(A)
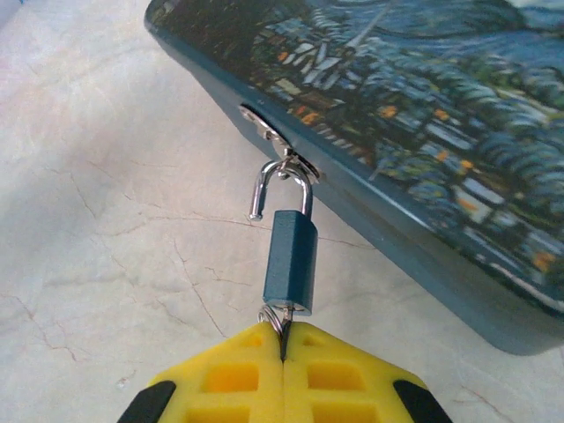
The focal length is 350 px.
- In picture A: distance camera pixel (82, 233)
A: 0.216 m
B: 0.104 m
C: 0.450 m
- A: 0.216 m
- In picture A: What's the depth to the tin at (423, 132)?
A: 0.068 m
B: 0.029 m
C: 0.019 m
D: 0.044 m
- A: 0.068 m
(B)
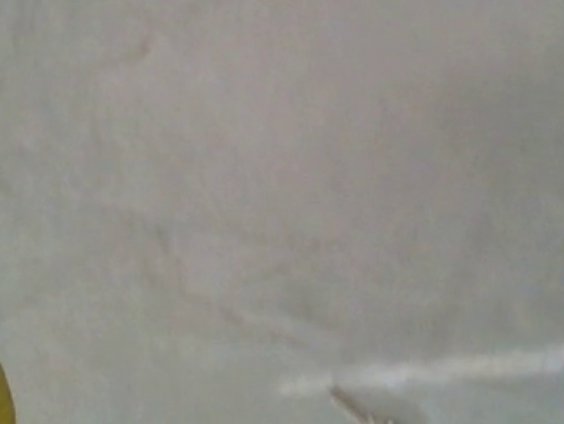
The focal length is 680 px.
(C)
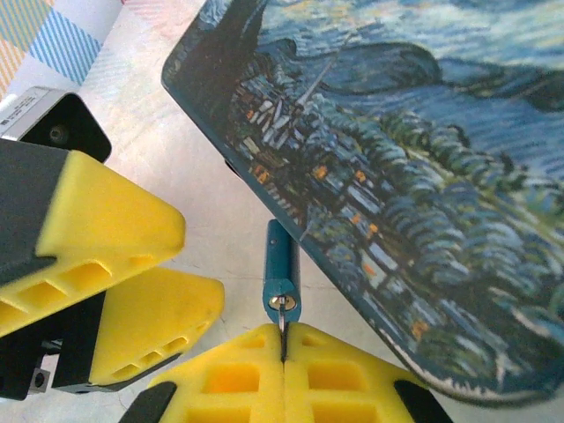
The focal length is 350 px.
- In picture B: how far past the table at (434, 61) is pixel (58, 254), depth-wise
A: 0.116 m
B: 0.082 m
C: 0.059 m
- B: 0.082 m
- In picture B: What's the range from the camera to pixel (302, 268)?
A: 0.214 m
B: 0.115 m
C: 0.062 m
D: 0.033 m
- A: 0.214 m
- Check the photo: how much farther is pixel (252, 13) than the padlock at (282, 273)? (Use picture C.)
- 0.023 m
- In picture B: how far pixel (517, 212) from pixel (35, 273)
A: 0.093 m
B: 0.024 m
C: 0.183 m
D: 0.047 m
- C: 0.183 m
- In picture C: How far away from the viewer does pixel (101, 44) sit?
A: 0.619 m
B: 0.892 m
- A: 0.619 m
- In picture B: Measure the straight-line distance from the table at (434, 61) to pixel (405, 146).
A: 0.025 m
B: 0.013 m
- A: 0.025 m
